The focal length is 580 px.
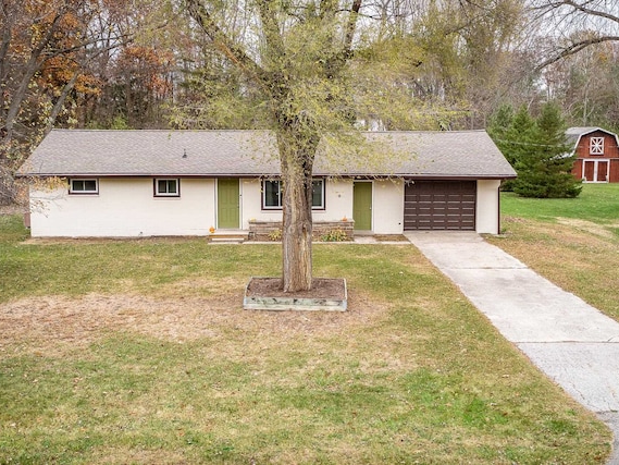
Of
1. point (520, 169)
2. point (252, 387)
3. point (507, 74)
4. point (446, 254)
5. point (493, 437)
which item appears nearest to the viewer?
point (493, 437)

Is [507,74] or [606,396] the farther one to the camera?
[507,74]

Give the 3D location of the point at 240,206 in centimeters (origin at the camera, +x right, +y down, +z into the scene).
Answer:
(-221, -84, 1860)

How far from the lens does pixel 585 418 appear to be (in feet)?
19.8

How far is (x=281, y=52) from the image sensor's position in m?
8.93

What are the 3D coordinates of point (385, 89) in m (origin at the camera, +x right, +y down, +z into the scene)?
(1.17, -2.19, 8.89)

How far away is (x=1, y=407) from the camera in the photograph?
622cm

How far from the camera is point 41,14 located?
27.1 m

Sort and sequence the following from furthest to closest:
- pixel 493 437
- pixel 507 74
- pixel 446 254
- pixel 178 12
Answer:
pixel 507 74 → pixel 446 254 → pixel 178 12 → pixel 493 437

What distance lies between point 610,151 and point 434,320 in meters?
39.4

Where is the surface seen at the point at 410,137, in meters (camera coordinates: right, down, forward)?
(3.53, -3.30, 20.16)

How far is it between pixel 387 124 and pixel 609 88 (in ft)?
172

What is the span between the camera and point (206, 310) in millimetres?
10044

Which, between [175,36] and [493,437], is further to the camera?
[175,36]

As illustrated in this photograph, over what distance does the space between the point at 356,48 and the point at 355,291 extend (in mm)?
4622

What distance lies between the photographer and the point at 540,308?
10.4 metres

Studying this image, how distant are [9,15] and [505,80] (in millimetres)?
20070

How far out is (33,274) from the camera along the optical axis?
42.0 ft

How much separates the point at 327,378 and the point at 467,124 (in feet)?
132

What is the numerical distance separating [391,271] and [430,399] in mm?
6853

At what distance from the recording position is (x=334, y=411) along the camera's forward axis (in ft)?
20.5

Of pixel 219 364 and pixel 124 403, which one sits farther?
pixel 219 364

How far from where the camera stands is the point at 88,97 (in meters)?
35.8
